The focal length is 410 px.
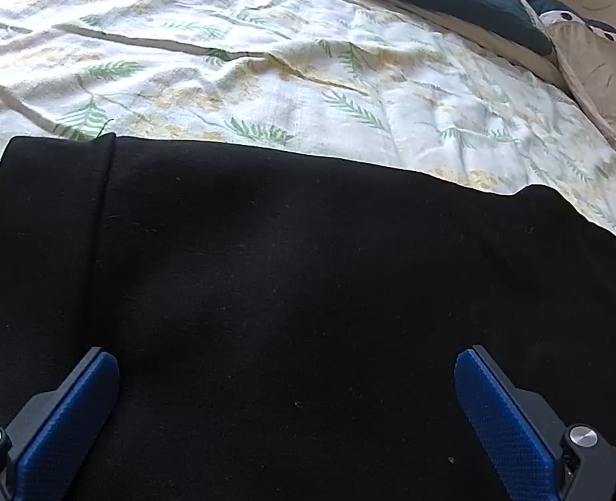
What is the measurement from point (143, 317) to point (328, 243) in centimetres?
7.3

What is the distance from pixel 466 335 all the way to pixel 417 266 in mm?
35

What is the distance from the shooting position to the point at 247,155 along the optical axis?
0.16 metres

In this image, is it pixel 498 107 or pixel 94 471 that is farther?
pixel 498 107

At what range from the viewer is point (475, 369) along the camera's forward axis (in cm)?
10.8

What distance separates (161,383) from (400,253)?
0.348 feet

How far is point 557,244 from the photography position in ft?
0.74

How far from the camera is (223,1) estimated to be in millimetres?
353

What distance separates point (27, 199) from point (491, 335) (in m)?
0.19

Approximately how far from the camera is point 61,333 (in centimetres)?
10.2

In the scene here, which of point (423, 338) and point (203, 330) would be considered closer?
point (203, 330)

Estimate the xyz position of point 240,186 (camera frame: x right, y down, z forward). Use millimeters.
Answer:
(-26, -24, 154)

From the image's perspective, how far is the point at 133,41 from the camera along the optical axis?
240 millimetres

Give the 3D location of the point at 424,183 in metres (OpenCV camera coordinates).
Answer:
(0.059, -0.034, 0.202)

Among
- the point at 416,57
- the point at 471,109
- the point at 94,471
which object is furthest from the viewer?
the point at 416,57

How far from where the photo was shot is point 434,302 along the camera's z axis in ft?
0.53

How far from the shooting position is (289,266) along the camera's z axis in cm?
14.4

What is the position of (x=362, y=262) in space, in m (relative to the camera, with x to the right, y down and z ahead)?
(0.021, 0.004, 0.157)

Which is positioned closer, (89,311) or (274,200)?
(89,311)

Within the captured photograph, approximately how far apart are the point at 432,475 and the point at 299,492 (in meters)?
0.05

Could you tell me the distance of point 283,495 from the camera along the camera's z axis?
99 mm

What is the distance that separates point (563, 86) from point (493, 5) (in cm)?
23.1

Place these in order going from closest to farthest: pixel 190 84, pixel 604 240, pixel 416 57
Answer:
pixel 190 84, pixel 604 240, pixel 416 57
